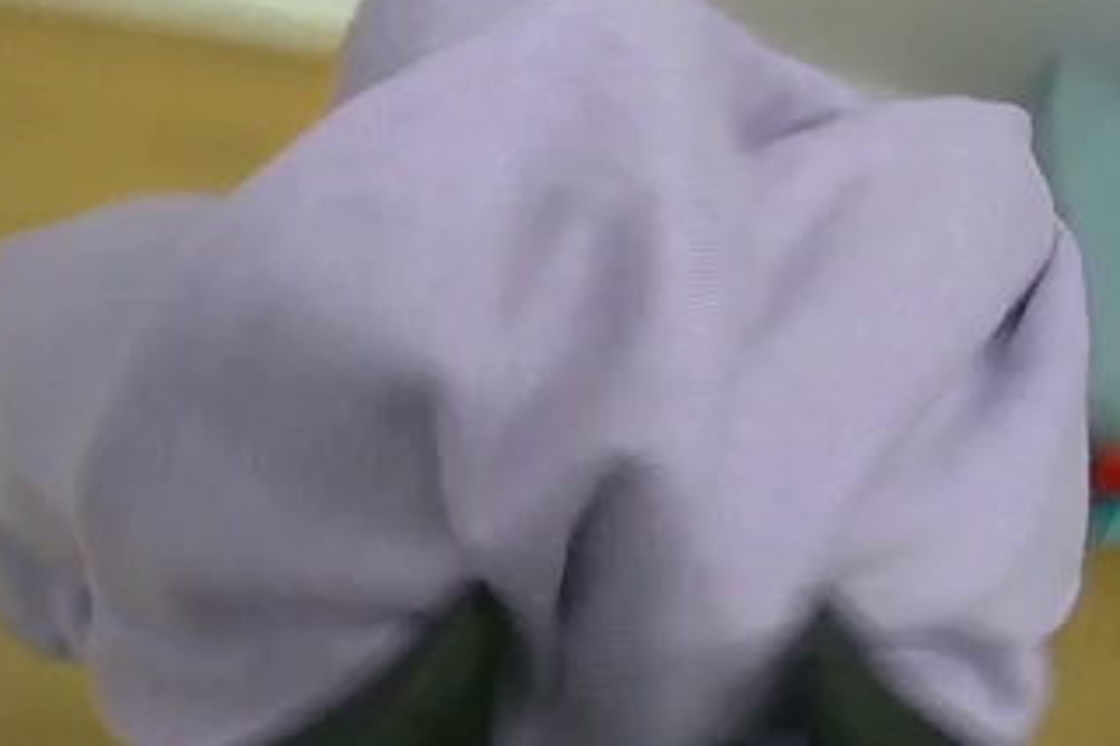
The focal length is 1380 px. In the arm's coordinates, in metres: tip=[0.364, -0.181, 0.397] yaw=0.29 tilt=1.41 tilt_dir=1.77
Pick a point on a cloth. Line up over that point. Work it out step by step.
Cloth: at (586, 358)
Spot straight below the gripper: (640, 616)
Gap right in the image ≈ -0.017 m
Gap up in the image ≈ 0.016 m
Image right, in the arm's axes = (cos(yaw), sin(yaw)) = (cos(0.29), sin(0.29)) = (0.958, 0.286)
Image up, in the arm's axes = (-sin(yaw), cos(yaw)) = (-0.286, 0.958)
Move = gap right * image right + gap up * image up = -0.017 * (0.958, 0.286) + 0.016 * (-0.286, 0.958) = (-0.021, 0.010) m
New position = tip + move = (0.364, -0.181) + (-0.021, 0.010) = (0.343, -0.171) m
Length of the move = sqrt((-0.021)^2 + 0.010^2) = 0.023 m
Lined up already (within 0.02 m)? 0.023 >= 0.02, so no
